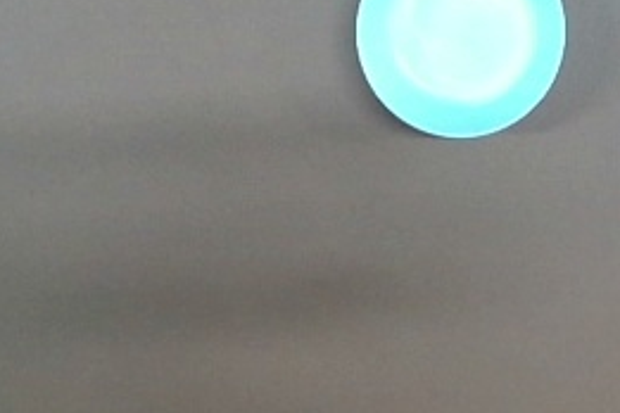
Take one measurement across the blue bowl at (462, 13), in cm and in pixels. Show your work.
True span ≈ 12.2 cm
Edge pixels: (357, 32), (564, 32)
Apparent span = 564 - 357 = 207 px
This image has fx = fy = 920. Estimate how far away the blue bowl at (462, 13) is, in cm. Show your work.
Depth = focal length · true span / apparent span = 920 · 12.2 / 207 = 54.2 cm
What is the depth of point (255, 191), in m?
0.597
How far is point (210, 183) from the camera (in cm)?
59.7
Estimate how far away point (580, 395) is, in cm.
62.2
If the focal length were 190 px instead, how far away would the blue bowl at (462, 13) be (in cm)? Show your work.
Depth = focal length · true span / apparent span = 190 · 12.2 / 207 = 11.2 cm
